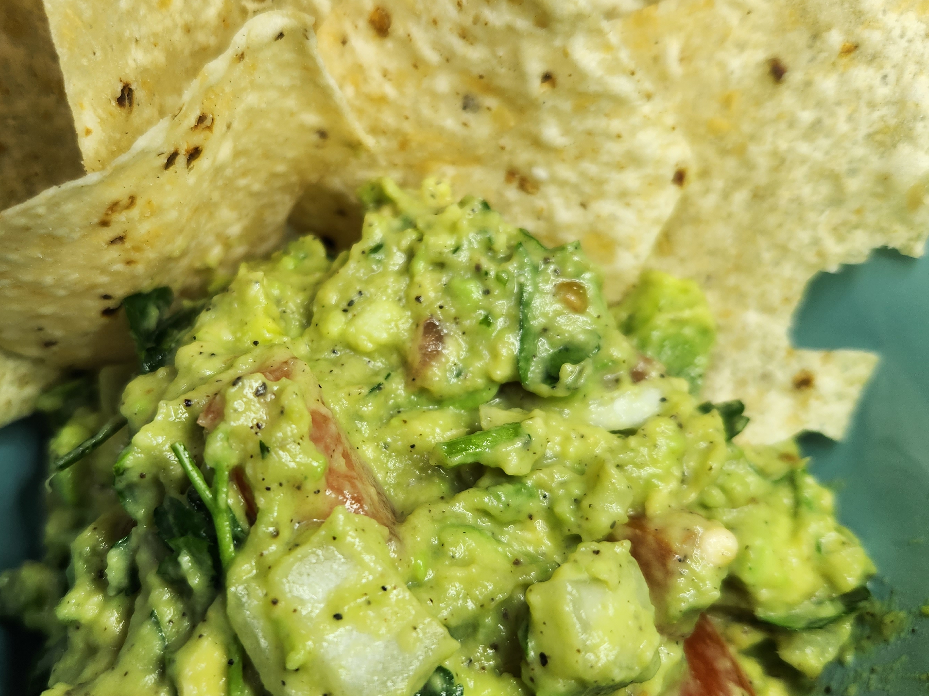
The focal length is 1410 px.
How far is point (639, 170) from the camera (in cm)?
16.4
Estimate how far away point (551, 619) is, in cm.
13.0
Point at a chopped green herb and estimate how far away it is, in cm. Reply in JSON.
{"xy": [555, 313], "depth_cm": 15.2}
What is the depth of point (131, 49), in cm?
15.2
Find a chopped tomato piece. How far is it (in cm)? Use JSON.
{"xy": [327, 443], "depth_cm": 13.7}
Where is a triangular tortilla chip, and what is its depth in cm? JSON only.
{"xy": [155, 203], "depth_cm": 14.8}
